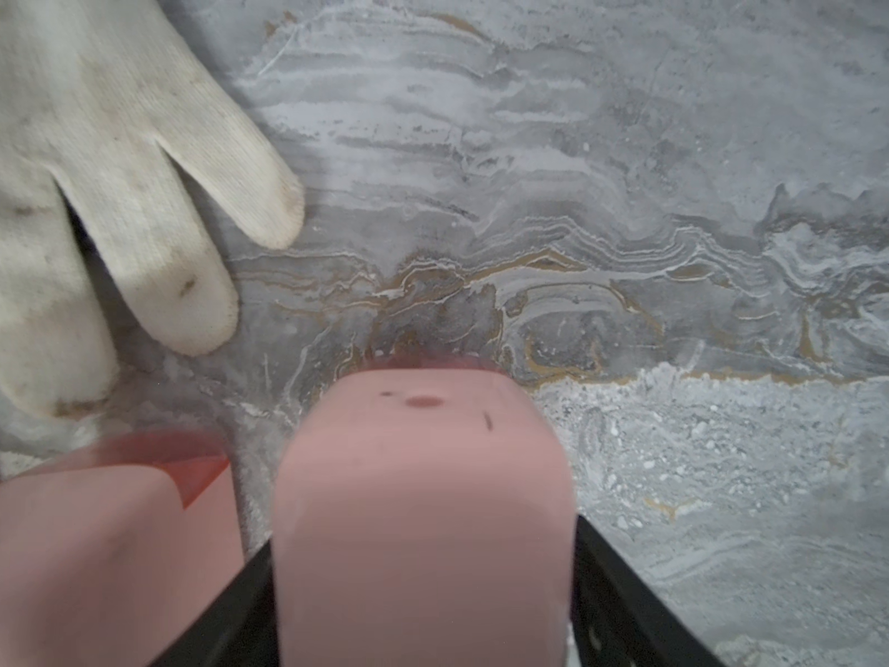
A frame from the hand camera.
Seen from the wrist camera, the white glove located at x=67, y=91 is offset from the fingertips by 10.6 cm left.
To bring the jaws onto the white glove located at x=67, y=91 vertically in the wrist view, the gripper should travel 9.6 cm up.
